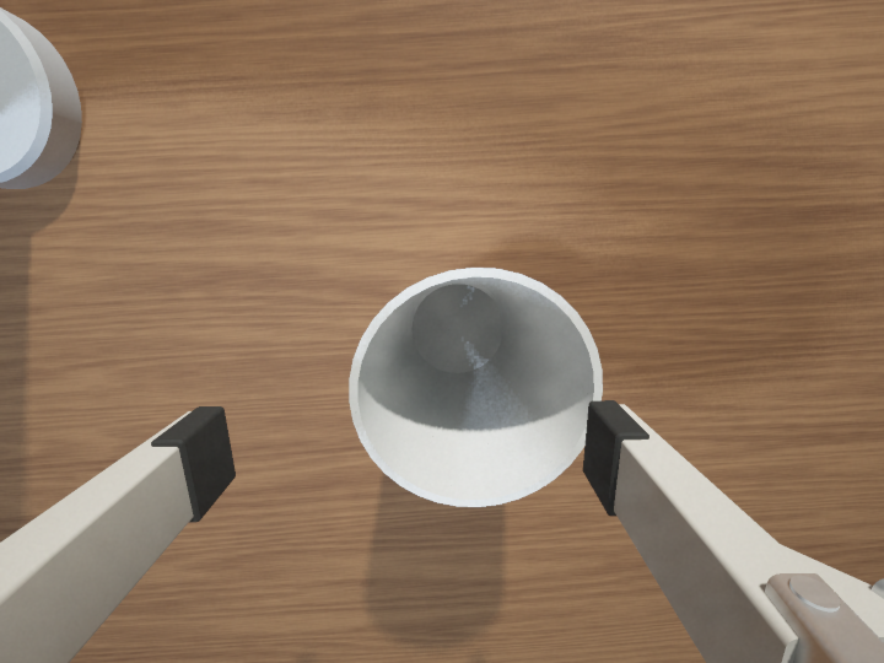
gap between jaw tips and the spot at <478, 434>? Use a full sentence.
Measured at the fingertips, my distance to the spot at <478, 434> is 83 millimetres.
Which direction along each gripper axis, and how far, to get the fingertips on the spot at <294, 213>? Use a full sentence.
Relative to the gripper's fingertips, the spot at <294, 213> is positioned 76 millimetres to the left, 64 millimetres up and 141 millimetres forward.
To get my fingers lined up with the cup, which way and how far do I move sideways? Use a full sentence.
The lateral shift required before the jaws line up with the cup is 28 millimetres to the right.
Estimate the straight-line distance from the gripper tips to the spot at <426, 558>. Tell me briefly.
Distance from the fingertips to the spot at <426, 558>: 218 millimetres.
